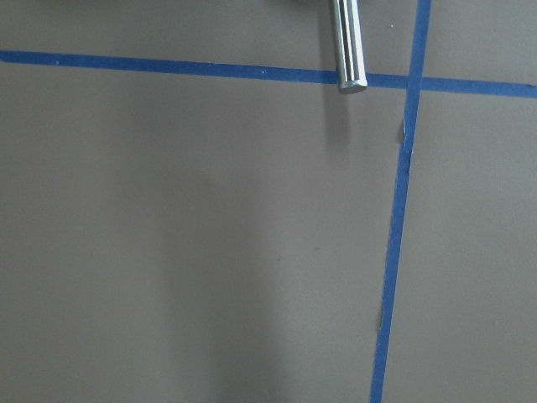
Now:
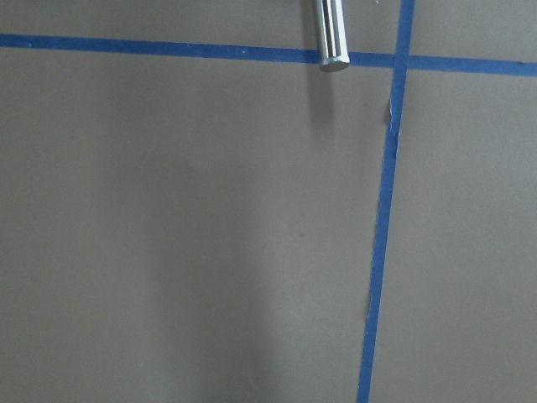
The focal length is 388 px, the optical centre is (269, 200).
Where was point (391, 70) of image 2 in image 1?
[405, 91]
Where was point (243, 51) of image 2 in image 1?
[263, 71]
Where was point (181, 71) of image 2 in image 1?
[202, 90]
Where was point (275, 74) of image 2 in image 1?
[293, 93]
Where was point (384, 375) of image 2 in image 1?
[395, 387]
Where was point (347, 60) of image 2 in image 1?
[365, 84]
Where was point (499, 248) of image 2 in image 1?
[509, 263]
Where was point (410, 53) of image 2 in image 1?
[423, 75]
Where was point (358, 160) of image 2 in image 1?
[372, 177]
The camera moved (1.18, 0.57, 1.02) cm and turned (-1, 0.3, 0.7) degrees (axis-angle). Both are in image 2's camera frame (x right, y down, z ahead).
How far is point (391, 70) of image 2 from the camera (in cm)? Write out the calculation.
Same point in image 1: (405, 91)
Lens distortion: small
Without the rotation = (405, 91) rotated by (1, -0.3, -0.7) degrees = (402, 82)
Parallax in y = 82 − 70 = 12 px
Pixels from centre = 82 − 200 = -118 px
Depth = (focal length × move down − pixels from centre × move ahead) ÷ parallax = (388 × 0.57 − (-118) × 1.02) ÷ 12 = (221.16 − (-120.36)) ÷ 12 = 341.52 ÷ 12 = 28.5 cm
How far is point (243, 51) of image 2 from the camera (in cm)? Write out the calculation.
Same point in image 1: (263, 71)
Lens distortion: small
Without the rotation = (263, 71) rotated by (1, -0.3, -0.7) degrees = (259, 64)
Parallax in x = 259 − 243 = 16 px
Pixels from centre = 259 − 269 = -10 px
Depth = (focal length × move right − pixels from centre × move ahead) ÷ parallax = (388 × 1.18 − (-10) × 1.02) ÷ 16 = (457.84 − (-10.2)) ÷ 16 = 468.04 ÷ 16 = 29.3 cm
